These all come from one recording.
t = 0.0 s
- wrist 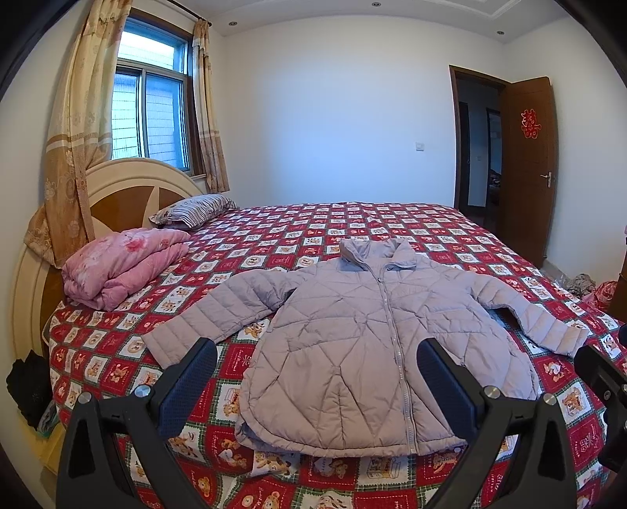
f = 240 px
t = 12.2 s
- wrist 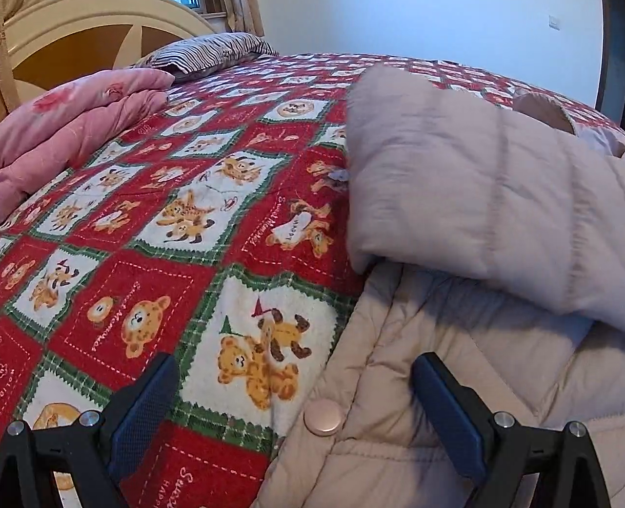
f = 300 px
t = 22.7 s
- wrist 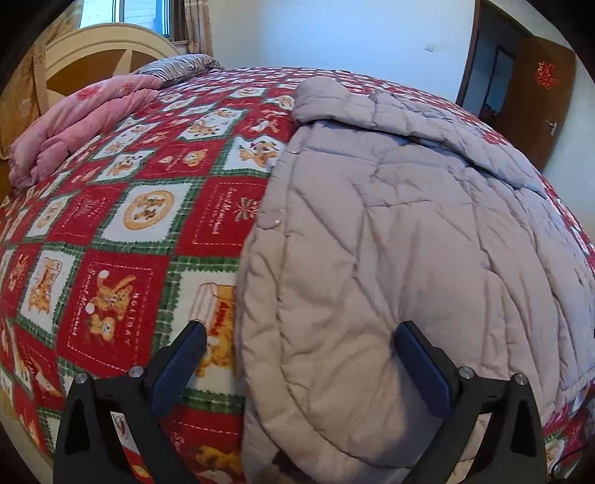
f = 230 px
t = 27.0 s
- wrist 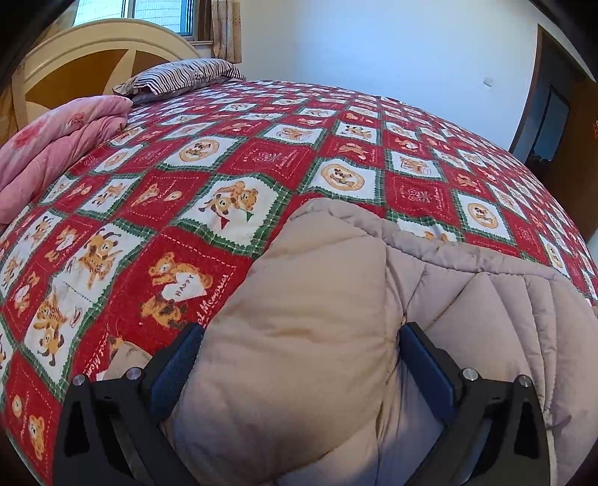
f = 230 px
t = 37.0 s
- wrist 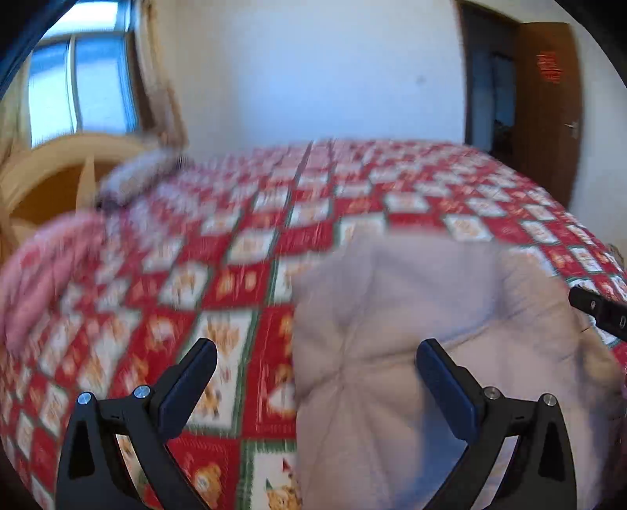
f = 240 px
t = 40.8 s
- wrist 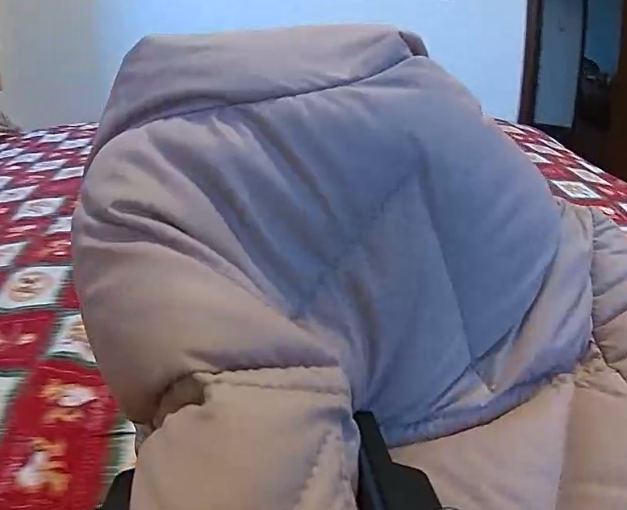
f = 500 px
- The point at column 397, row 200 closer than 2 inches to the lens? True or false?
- false
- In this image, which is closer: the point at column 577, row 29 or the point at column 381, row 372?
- the point at column 381, row 372
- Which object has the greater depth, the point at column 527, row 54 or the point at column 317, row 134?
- the point at column 527, row 54
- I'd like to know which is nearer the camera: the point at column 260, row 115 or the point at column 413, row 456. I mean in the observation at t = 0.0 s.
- the point at column 413, row 456
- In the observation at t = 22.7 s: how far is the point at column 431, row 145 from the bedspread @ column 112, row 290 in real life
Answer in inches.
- 14.0 inches
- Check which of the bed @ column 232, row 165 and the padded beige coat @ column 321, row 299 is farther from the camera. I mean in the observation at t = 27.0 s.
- the bed
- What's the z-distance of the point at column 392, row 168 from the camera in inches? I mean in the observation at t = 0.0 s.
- 88.7 inches
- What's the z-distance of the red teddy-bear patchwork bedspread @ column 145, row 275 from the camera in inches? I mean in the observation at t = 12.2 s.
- 6.9 inches
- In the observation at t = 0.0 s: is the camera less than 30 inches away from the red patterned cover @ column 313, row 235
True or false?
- false
